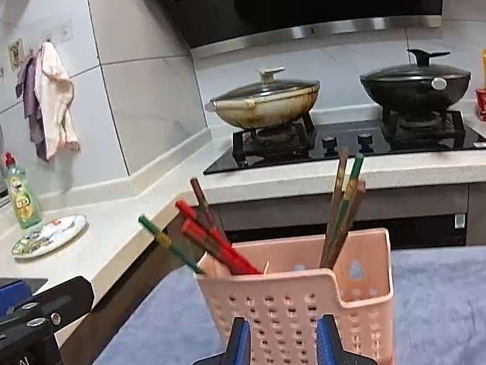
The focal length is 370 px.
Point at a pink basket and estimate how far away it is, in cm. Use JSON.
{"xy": [284, 301], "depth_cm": 32.6}
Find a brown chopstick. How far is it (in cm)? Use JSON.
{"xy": [360, 186], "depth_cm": 27.1}
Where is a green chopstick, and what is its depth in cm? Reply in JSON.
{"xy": [149, 226], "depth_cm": 31.2}
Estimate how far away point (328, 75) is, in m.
1.201
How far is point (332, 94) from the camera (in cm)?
123.4
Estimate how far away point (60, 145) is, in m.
0.804
